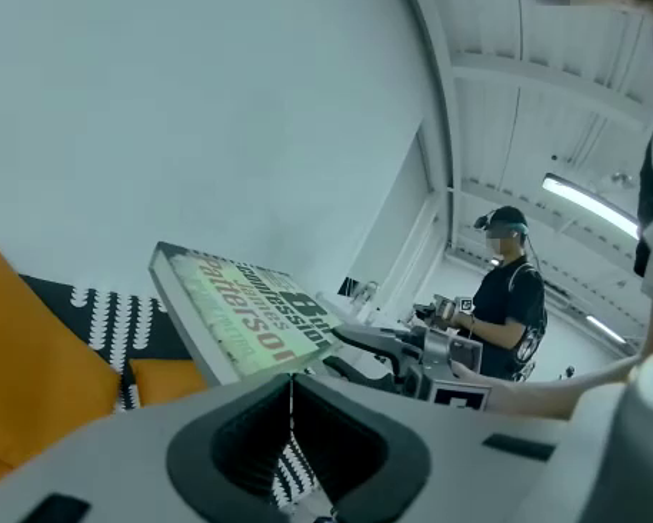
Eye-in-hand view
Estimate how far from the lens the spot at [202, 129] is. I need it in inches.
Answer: 19.9 inches.
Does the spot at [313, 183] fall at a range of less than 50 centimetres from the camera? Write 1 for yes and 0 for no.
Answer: 0
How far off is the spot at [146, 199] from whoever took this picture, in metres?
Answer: 0.460 metres.
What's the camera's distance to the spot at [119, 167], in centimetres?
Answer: 37.3 centimetres.
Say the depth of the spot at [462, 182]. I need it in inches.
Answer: 117.4 inches.
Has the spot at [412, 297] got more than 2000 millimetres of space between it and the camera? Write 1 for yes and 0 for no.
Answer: 1
